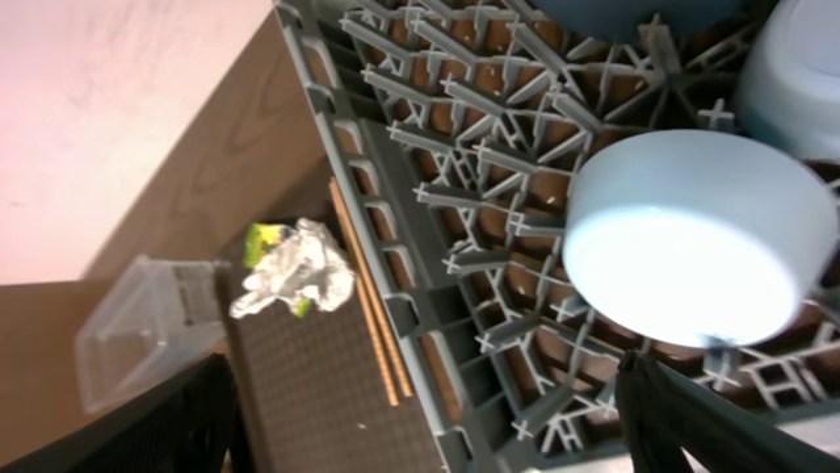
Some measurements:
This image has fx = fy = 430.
| the crumpled paper at pixel (301, 268) left/right from fingers | Left by 0.123 metres. |
| Euclidean distance to the chopsticks at pixel (374, 327) from fingertips | 0.342 metres. |
| measured fingertip distance to the light-blue bowl at pixel (689, 256) | 0.146 metres. |
| claw tip to the grey dishwasher rack at pixel (446, 157) distance | 0.289 metres. |
| gripper advance to level with the crumpled paper at pixel (301, 268) | 0.319 metres. |
